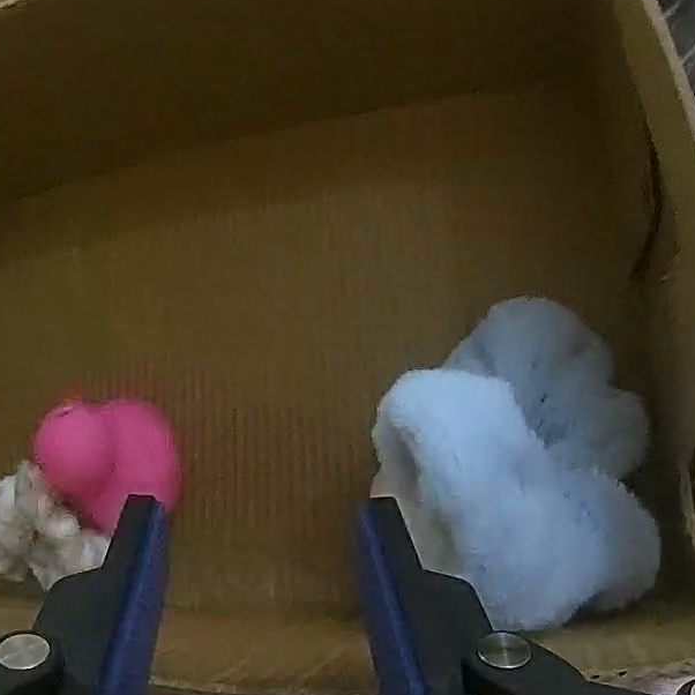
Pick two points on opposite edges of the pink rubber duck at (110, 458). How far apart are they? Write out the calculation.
Physical span ~ 4.5 cm
Endpoints: (49, 482), (173, 435)
Span in pixels = sqrt((173 - 49)**2 + (482 - 435)**2) = 133 px
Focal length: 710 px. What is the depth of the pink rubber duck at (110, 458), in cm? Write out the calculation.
Distance from the camera = focal length * physical span / span in pixels = 710 * 4.5 / 133 = 24.0 cm
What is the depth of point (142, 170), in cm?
28.9
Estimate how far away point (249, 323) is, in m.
0.249
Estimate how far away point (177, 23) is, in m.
0.207
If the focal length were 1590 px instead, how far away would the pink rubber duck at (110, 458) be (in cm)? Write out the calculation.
Distance from the camera = focal length * physical span / span in pixels = 1590 * 4.5 / 133 = 53.8 cm
